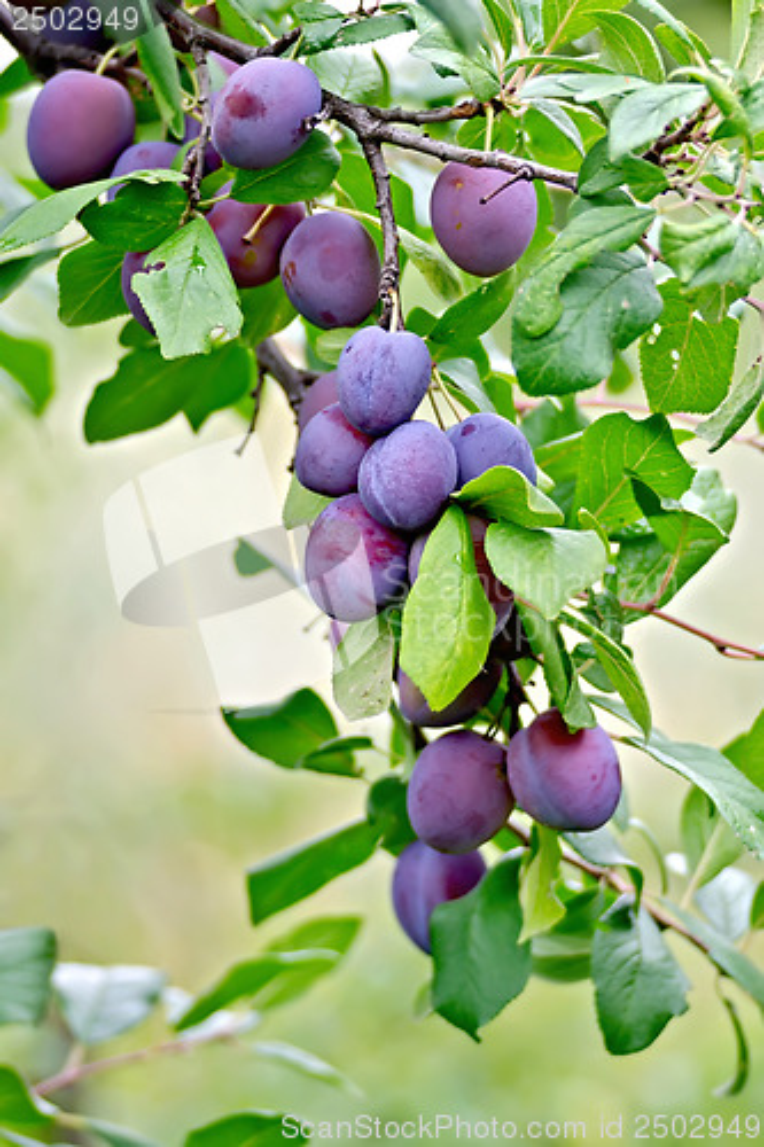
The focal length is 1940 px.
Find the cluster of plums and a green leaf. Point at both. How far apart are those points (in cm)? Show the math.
Cluster of plums: pixel (365, 443), depth ~ 65.1 cm
Green leaf: pixel (446, 615), depth ~ 59.2 cm
Offset across the image ~ 6.2 cm
Depth offset = 65.1 - 59.2 = 5.9 cm
Total distance = sqrt(offset across the image**2 + depth offset**2) = sqrt(6.2**2 + 5.9**2) = 8.6 cm
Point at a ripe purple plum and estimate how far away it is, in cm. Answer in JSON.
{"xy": [354, 563], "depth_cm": 62.9}
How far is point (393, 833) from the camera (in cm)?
87.7
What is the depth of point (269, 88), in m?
0.65
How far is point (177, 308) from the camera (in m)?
0.65
